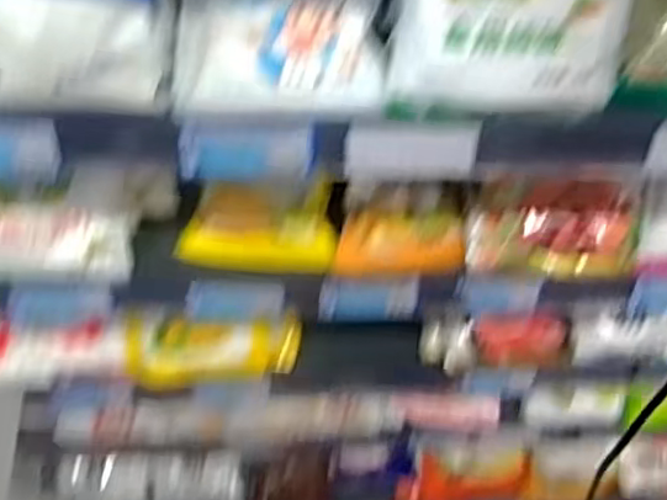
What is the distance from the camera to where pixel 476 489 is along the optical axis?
1273 millimetres

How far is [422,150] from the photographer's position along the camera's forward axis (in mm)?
506

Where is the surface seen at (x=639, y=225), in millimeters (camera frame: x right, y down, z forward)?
(280, -23, 689)

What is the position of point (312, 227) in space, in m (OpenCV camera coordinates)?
(-0.018, -0.022, 0.687)

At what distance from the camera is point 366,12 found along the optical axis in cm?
48.0

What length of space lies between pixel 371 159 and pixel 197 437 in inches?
26.31

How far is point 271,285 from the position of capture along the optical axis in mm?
696

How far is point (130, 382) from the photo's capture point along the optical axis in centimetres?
87.2

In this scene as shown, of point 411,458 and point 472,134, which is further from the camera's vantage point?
point 411,458

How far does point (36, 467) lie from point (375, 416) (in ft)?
1.76

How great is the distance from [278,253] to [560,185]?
0.855 ft

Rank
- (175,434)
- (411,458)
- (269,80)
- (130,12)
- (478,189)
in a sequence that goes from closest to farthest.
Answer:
(130,12), (269,80), (478,189), (175,434), (411,458)

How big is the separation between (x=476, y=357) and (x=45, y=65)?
1.949 feet

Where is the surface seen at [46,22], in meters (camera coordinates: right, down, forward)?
(-0.159, -0.127, 0.421)

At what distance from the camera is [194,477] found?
1.25 m

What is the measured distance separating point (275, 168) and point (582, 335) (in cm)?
51.5

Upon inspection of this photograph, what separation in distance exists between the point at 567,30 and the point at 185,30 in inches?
9.36

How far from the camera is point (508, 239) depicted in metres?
0.68

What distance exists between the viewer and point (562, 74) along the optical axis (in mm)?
463

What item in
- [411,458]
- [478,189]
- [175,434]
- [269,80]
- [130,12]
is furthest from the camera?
[411,458]

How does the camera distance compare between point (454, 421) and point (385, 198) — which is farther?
point (454, 421)

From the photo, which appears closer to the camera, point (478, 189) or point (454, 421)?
point (478, 189)

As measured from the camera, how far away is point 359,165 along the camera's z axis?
1.663 feet
